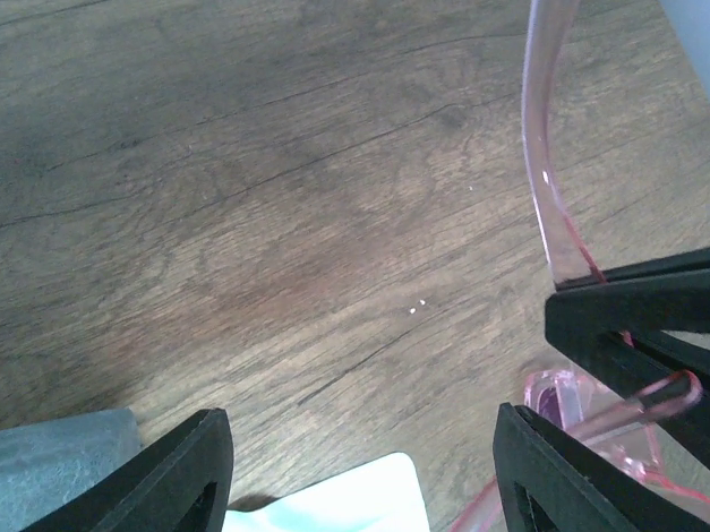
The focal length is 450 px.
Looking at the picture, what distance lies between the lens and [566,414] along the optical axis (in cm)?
27.9

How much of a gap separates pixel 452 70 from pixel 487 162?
0.065 meters

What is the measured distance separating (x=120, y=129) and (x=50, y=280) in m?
0.080

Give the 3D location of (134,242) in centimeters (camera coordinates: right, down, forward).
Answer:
(-10.7, -1.1, 21.6)

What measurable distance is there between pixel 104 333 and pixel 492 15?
0.316 m

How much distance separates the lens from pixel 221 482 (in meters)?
0.089

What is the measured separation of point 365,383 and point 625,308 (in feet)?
0.528

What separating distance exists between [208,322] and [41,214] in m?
0.091

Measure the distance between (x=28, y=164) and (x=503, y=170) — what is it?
0.871 feet

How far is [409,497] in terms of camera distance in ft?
0.785

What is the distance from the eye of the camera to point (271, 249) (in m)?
0.237

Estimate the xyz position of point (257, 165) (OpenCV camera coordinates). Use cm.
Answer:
(-5.3, -5.4, 24.2)

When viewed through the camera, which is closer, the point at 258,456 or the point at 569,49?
the point at 258,456

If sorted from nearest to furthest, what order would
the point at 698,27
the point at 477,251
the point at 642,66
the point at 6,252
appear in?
1. the point at 6,252
2. the point at 477,251
3. the point at 642,66
4. the point at 698,27

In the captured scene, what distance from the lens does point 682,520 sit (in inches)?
2.06

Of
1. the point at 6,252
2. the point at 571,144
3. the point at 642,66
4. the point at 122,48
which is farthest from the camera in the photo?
the point at 642,66

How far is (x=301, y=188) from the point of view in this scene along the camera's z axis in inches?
9.76

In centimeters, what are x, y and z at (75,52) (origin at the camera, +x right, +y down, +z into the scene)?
(-13.9, -10.6, 22.1)

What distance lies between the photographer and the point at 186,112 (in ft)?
0.767

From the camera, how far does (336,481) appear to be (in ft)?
0.748

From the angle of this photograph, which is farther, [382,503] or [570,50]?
[570,50]

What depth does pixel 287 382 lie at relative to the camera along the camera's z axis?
0.229 m
